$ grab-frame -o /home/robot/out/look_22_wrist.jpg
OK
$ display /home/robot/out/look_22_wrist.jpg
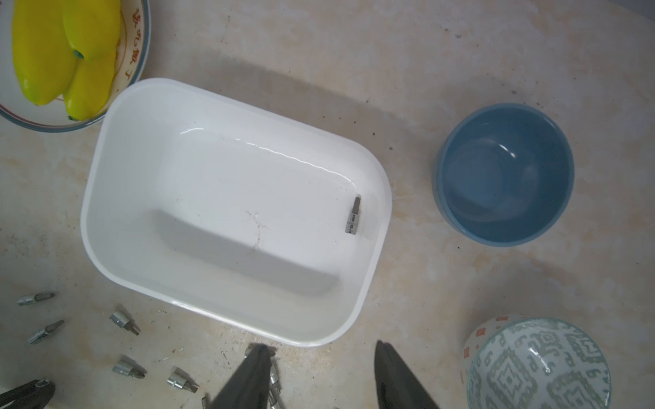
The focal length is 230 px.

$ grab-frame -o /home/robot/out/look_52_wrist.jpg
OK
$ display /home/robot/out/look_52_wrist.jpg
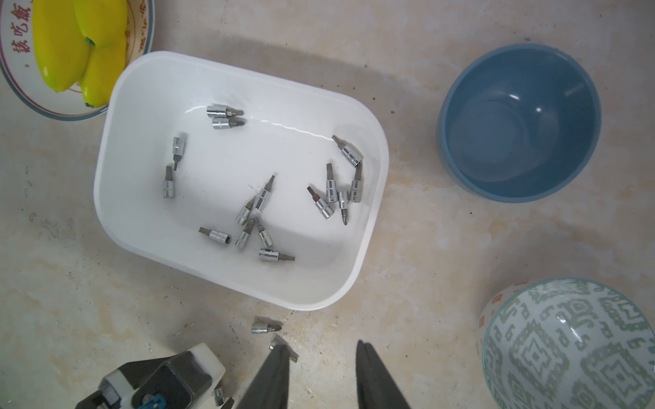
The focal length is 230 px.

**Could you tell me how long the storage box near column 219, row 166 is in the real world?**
9.5 inches

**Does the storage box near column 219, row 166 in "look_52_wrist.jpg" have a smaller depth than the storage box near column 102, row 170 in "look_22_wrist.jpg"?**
Nope

